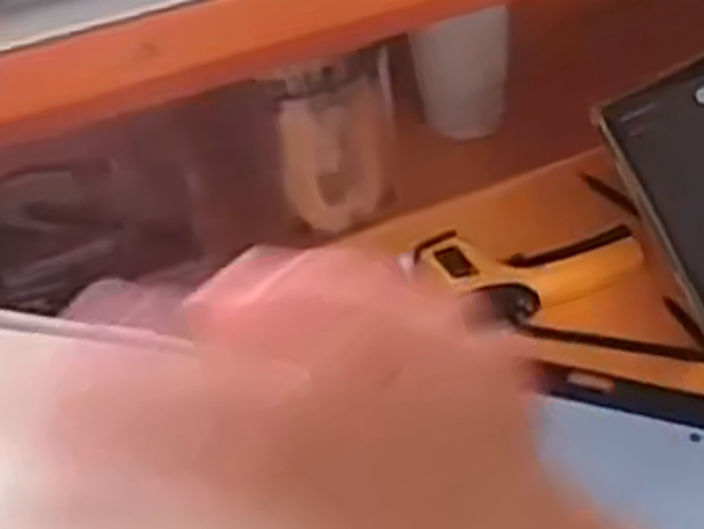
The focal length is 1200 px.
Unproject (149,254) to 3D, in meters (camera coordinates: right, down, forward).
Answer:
(-0.120, -0.006, 0.786)

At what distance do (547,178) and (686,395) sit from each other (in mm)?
226

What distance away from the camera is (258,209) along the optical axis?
0.901 m

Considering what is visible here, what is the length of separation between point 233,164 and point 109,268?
14.5cm

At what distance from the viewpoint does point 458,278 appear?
810mm

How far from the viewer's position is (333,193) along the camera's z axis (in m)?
0.891

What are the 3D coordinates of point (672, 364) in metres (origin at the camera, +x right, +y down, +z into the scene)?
(0.210, 0.067, 0.776)

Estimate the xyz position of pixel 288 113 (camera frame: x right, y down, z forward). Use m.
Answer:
(-0.041, -0.105, 0.867)

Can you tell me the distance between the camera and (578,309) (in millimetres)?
860

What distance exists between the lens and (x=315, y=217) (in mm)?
896

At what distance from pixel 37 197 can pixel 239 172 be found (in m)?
0.132

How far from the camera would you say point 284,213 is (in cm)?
89.5

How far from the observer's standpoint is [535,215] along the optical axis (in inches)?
34.86

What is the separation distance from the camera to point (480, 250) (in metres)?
0.845

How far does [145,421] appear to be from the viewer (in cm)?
23.1

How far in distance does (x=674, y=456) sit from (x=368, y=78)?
333 mm

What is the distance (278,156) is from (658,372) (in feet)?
1.012
